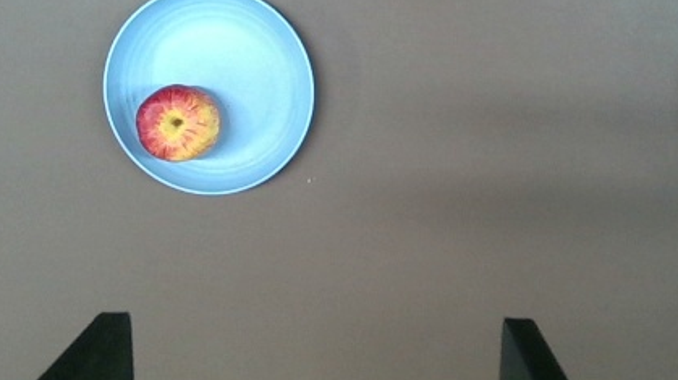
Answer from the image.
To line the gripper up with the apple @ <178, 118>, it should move 15 cm left and 3 cm up.
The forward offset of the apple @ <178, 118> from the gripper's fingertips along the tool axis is 40 cm.
